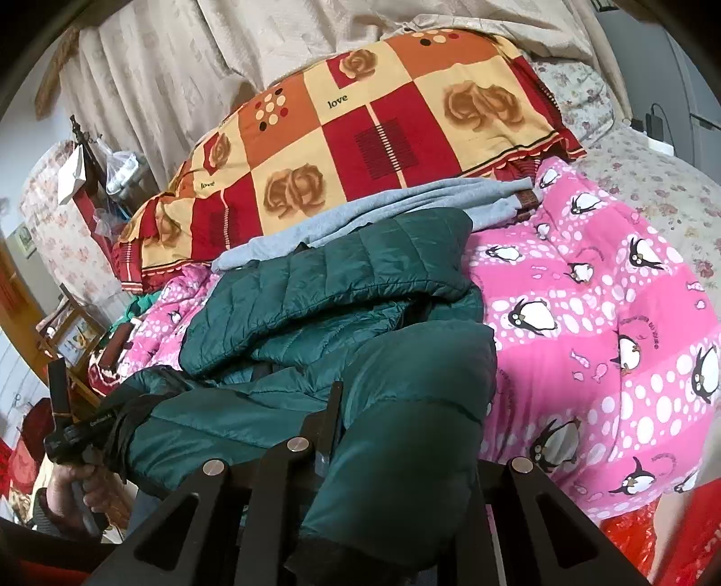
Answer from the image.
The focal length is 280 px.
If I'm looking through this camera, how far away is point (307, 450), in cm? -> 7.5 centimeters from the camera.
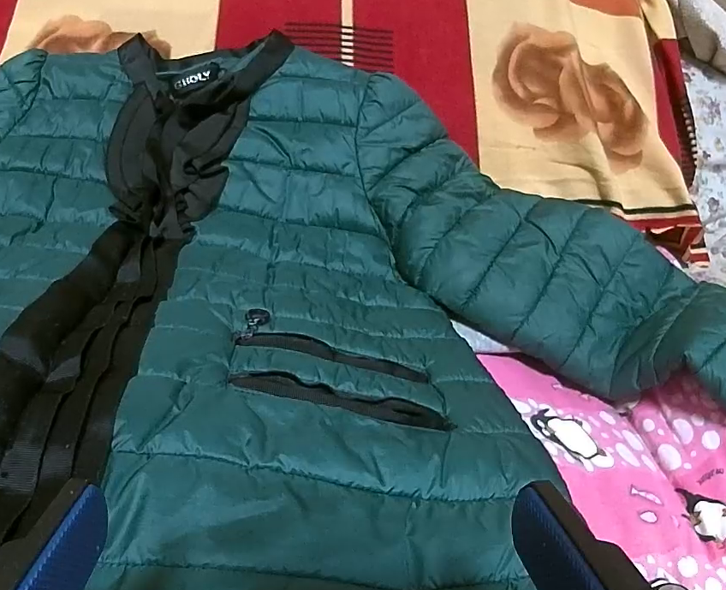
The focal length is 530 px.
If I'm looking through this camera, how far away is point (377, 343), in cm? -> 32.0 centimeters from the camera.
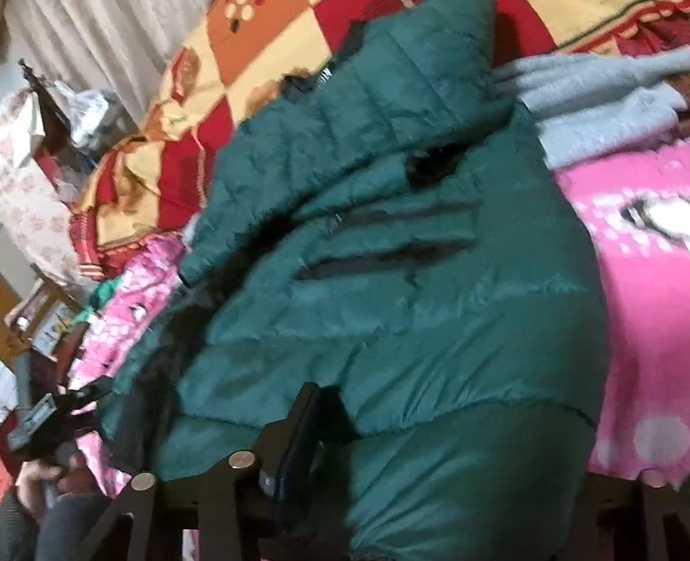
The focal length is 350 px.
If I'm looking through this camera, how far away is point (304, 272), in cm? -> 20.3 centimeters from the camera.
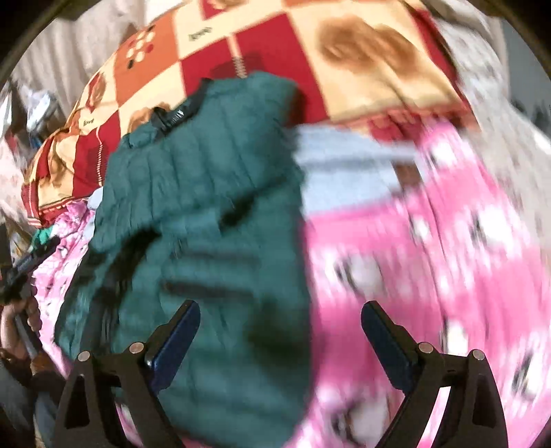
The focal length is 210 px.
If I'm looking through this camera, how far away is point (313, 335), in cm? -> 17.4 centimeters from the camera.
